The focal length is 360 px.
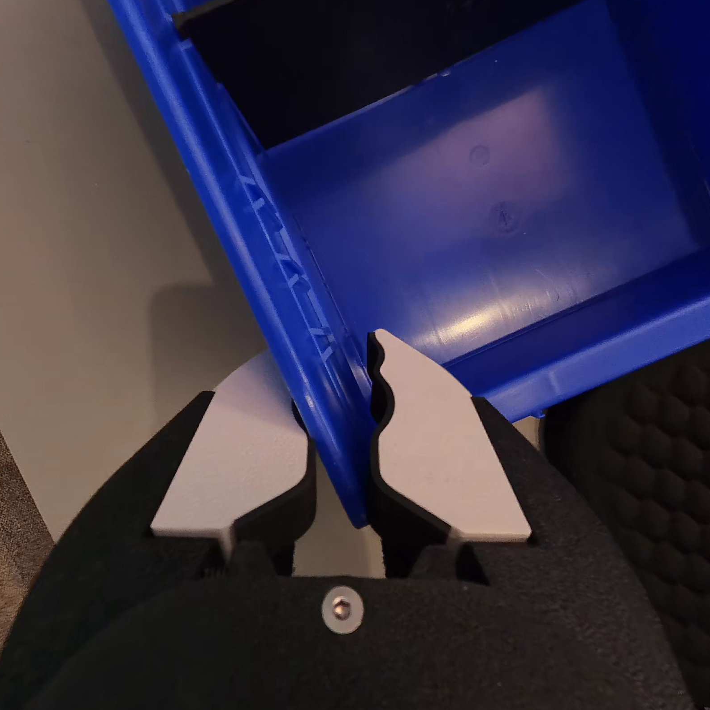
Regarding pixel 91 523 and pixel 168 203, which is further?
pixel 168 203

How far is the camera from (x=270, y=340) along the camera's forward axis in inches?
3.23

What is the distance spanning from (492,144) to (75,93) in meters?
0.201

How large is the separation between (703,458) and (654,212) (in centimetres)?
11.6

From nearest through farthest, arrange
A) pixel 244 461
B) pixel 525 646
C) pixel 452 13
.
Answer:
pixel 525 646 → pixel 244 461 → pixel 452 13

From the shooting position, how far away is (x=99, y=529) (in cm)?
6.1

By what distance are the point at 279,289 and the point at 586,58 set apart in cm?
18.9

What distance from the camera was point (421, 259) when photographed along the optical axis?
0.176 m

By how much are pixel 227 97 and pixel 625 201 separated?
0.180 meters

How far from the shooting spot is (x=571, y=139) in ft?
0.565

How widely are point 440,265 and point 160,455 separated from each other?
0.145 meters

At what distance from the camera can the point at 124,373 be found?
0.181 m

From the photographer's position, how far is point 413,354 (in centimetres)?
11.3

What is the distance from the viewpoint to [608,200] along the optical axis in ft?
0.573

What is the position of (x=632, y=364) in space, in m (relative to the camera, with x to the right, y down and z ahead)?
(0.098, 0.004, 0.131)

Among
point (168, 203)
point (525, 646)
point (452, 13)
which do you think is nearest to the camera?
point (525, 646)

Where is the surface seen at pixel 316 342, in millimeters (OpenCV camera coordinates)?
(-12, -4, 105)

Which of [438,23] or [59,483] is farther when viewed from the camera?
[59,483]

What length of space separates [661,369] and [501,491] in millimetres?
146

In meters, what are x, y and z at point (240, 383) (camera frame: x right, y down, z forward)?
(-0.031, 0.008, 0.097)

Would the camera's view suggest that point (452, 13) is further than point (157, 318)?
No

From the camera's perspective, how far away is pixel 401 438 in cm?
8.2

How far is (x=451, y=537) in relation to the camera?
0.063 meters
